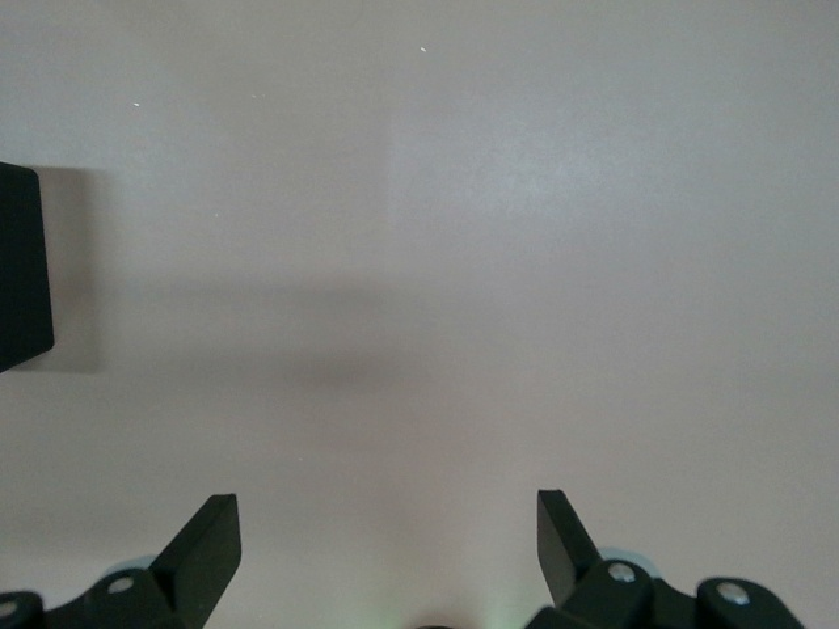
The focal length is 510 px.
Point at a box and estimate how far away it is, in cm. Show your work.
Location: (20, 269)
Edge pixels: (27, 168), (27, 361)
Apparent size = 361 - 168 = 193 px
Real size ~ 22.4 cm
Distance = focal length * real size / apparent size = 510 * 22.4 / 193 = 59.2 cm
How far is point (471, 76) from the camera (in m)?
0.559
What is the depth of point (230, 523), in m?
0.147
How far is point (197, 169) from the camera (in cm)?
59.3
